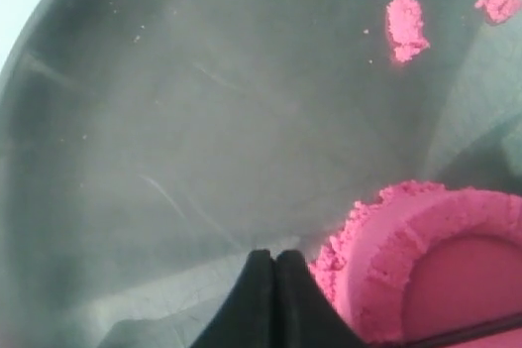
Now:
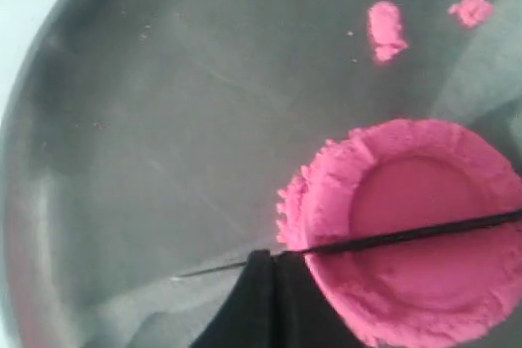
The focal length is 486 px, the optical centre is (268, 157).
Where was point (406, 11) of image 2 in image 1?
[428, 6]
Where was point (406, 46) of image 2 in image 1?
[428, 45]
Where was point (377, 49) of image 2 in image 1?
[396, 48]
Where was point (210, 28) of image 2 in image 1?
[211, 27]
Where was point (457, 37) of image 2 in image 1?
[482, 34]
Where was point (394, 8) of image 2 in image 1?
[416, 3]
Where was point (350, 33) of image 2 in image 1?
[365, 31]
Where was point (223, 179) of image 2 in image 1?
[228, 197]
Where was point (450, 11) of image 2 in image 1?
[476, 6]
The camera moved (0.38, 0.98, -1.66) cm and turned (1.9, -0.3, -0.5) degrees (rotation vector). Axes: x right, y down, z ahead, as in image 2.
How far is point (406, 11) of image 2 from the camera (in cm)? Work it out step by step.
Match in image 1: (428, 6)
Lens distortion: small
Without the rotation = (428, 6) rotated by (-1.9, 0.3, 0.5) degrees = (431, 25)
Shift in x = 431 - 406 = 25 px
Pixels from centre = 431 - 268 = 163 px
Depth = (focal length · move right - pixels from centre · move ahead) / shift = (486 · 0.38 - 163 · (-1.66)) / 25 = (184.68 - (-270.58)) / 25 = 455.26 / 25 = 18.2 cm
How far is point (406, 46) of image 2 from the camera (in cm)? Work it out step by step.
Match in image 1: (428, 45)
Lens distortion: small
Without the rotation = (428, 45) rotated by (-1.9, 0.3, 0.5) degrees = (431, 63)
Shift in x = 431 - 406 = 25 px
Pixels from centre = 431 - 268 = 163 px
Depth = (focal length · move right - pixels from centre · move ahead) / shift = (486 · 0.38 - 163 · (-1.66)) / 25 = (184.68 - (-270.58)) / 25 = 455.26 / 25 = 18.2 cm
